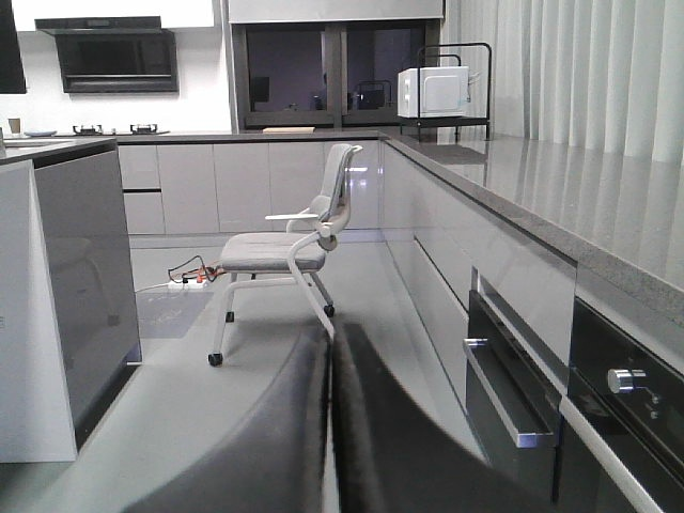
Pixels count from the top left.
Is the spot at (255, 174) less than 7 ft away from where the picture was taken?

No.

camera to the spot at (139, 423) distance pls
Roughly is fine.

6 ft.

Looking from the camera, how much further away is the spot at (271, 249) than the spot at (63, 149)? Roughly is fine.

2 ft.

I want the depth gap: how far behind the spot at (596, 300) is the spot at (90, 223)? Roughly is fine.

3 ft.

Find the depth of the spot at (156, 204). Roughly is fine.

13 ft.

Give me the direct distance from the spot at (271, 249) to the spot at (596, 300). Roughly is fine.

5 ft.

How far is the spot at (255, 174) from the spot at (90, 223)? Roughly is fine.

7 ft.

